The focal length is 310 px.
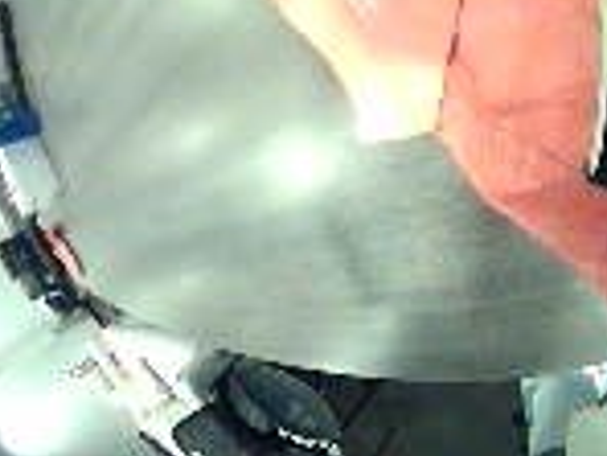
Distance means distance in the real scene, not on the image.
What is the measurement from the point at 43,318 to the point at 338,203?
17.454 feet

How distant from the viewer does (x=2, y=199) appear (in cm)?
311.0

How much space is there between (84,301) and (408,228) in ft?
16.968

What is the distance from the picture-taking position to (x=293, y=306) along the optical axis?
14.52 inches

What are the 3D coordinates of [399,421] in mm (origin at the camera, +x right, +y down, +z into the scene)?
(595, 1151, 1674)

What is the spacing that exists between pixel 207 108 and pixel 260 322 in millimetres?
290

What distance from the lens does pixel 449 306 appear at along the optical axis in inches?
10.51

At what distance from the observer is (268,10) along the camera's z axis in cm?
21.1

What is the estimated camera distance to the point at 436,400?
1.456 meters

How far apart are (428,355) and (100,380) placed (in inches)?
187.39

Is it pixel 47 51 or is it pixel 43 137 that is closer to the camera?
pixel 47 51

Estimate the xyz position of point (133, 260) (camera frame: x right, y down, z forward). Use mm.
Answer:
(-340, 75, 563)

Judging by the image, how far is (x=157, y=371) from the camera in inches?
77.66

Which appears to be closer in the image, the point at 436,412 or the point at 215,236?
the point at 215,236

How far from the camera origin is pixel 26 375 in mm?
2988

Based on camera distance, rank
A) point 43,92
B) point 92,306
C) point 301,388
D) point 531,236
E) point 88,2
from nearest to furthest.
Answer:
point 531,236, point 88,2, point 43,92, point 301,388, point 92,306

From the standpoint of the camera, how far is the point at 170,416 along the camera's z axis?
185.9 cm

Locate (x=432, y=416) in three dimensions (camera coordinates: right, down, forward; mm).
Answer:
(733, 1050, 1533)

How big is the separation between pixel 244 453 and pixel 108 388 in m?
3.266

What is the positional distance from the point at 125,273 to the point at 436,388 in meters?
1.497

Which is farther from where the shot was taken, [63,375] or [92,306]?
[92,306]

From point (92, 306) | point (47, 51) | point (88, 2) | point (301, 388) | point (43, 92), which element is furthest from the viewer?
point (92, 306)

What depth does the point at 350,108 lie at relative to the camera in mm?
225
